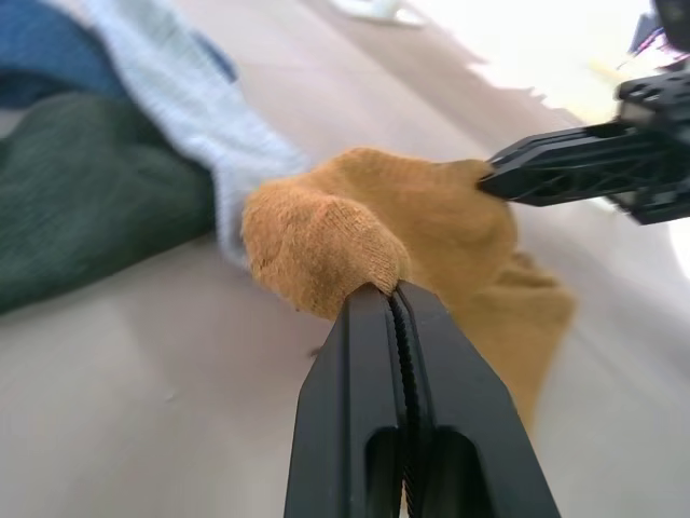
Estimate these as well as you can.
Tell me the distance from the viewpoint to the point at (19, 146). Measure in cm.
15.2 cm.

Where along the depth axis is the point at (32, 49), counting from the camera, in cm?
16.7 cm.

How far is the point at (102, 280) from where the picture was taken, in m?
0.146 m.

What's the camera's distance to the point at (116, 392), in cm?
12.3 cm.

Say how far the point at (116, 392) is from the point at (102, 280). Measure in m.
0.042 m.

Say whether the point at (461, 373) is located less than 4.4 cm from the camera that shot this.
No.

